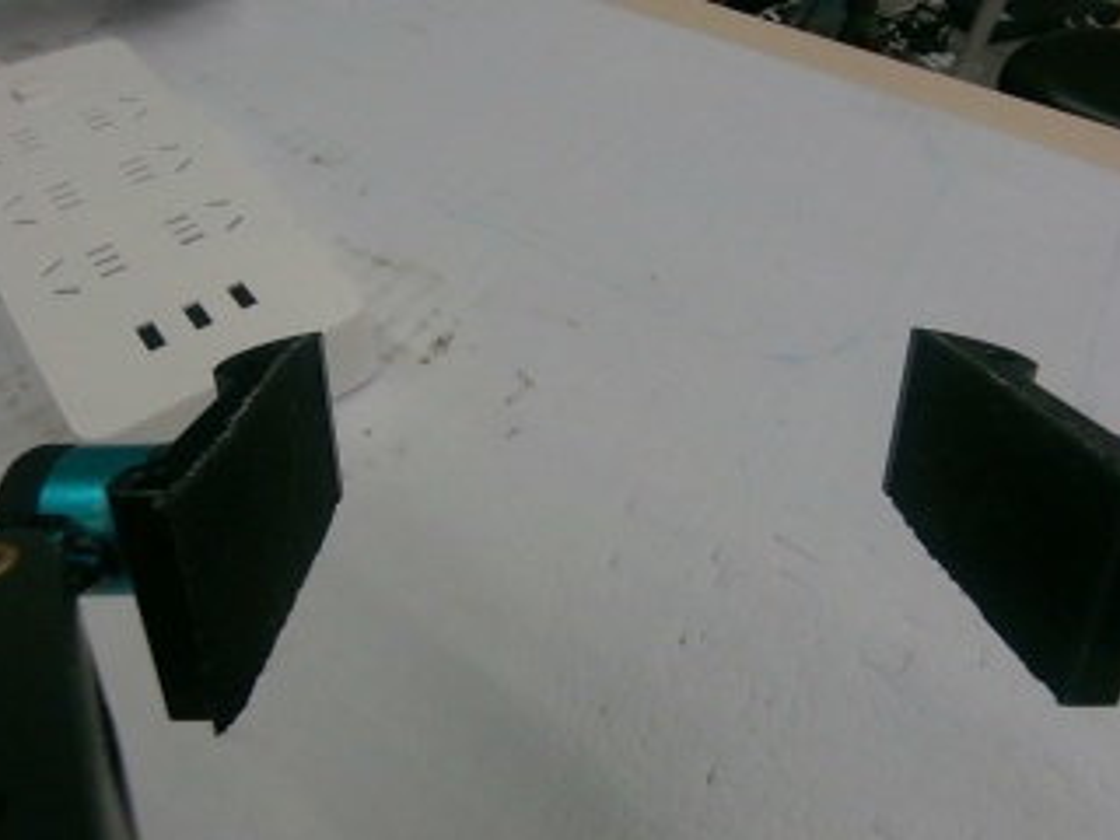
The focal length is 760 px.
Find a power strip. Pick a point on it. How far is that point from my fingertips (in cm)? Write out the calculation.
Where the fingertips would meet: pixel (612, 463), depth ≈ 11.2 cm
Power strip: pixel (110, 211), depth ≈ 25.1 cm
Forward = object depth - fingertip depth = 25.1 - 11.2 = 13.9 cm
Right of the fingertips ≈ -15.5 cm
Down from the fingertips ≈ -7.5 cm
Straight-line distance = sqrt(forward^2 + right^2 + down^2) = sqrt(13.9^2 + (-15.5)^2 + (-7.5)^2) = 22.1 cm
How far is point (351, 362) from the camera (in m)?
0.232
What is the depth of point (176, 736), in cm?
17.6
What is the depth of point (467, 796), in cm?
17.0
